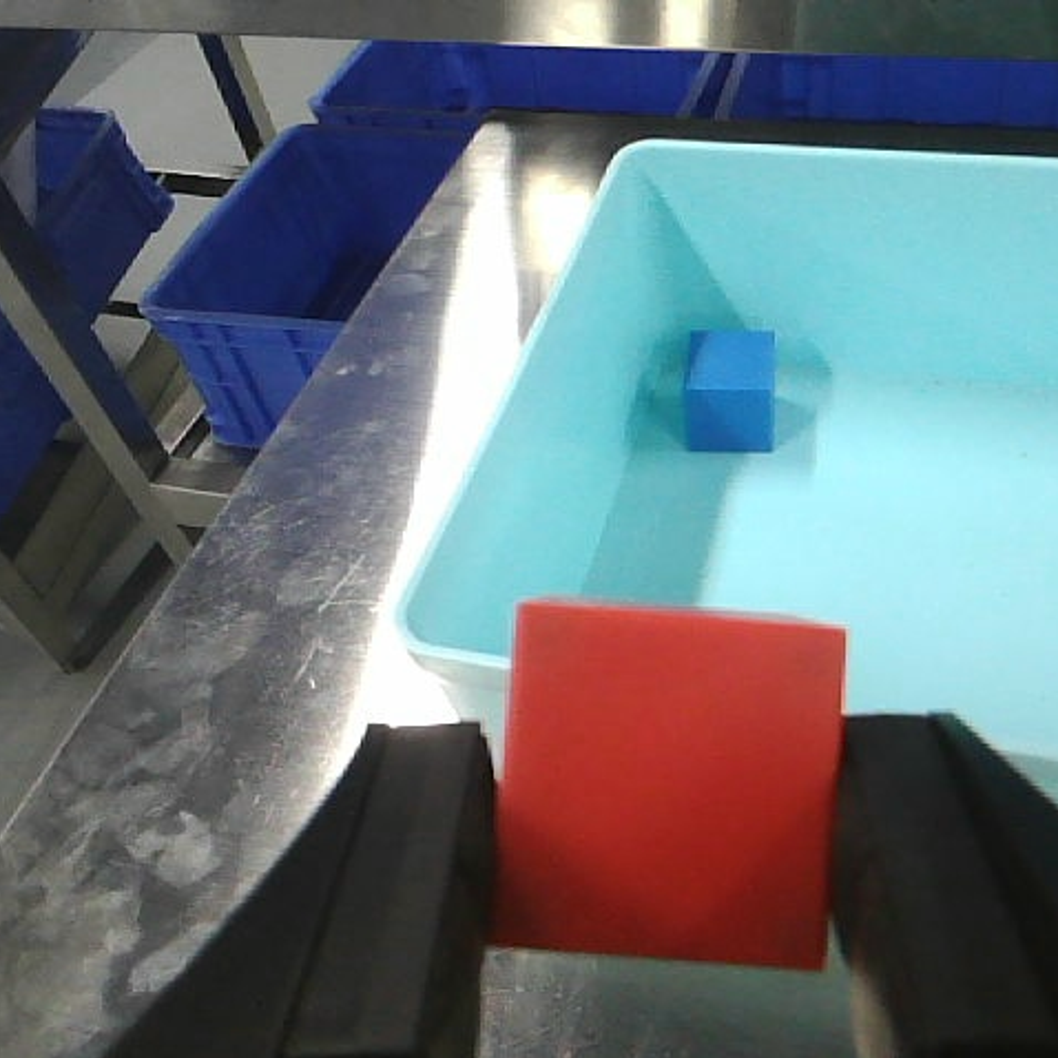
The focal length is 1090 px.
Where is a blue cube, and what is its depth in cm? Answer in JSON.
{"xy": [731, 364], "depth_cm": 42.4}
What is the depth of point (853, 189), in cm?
40.7
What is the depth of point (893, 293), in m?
0.433
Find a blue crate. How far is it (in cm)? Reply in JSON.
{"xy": [273, 275], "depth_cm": 110.7}
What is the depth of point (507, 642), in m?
0.318
